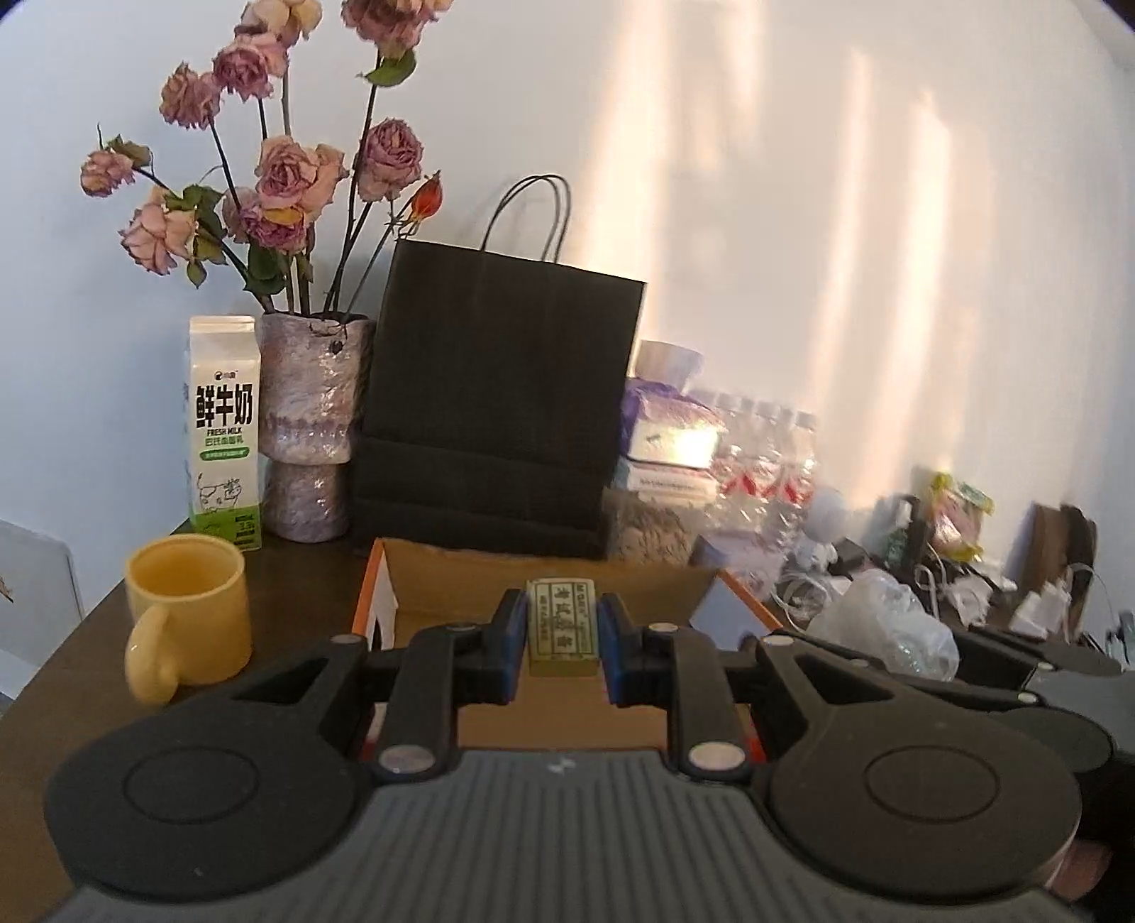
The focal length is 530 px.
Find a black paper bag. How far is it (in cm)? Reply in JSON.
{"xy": [496, 405], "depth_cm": 51.7}
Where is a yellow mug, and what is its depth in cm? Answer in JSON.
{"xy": [188, 610], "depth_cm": 27.0}
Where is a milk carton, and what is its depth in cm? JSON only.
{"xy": [223, 433], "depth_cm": 42.6}
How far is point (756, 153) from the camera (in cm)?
57.7
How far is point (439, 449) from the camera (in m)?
0.522
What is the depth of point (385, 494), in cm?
52.7
